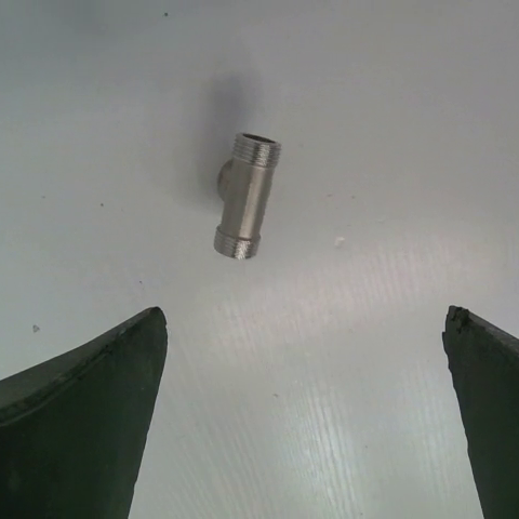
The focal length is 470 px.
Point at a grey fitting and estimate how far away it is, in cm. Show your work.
Location: (245, 175)
Edge pixels: (228, 255), (256, 135)
Apparent size = sqrt((256 - 228)^2 + (255 - 135)^2) = 123 px
True size ≈ 5.3 cm
Distance from the camera = focal length * true size / apparent size = 470 * 5.3 / 123 = 20.3 cm
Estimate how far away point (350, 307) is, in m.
0.267
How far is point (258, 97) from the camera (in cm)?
21.1
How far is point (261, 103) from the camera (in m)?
0.212
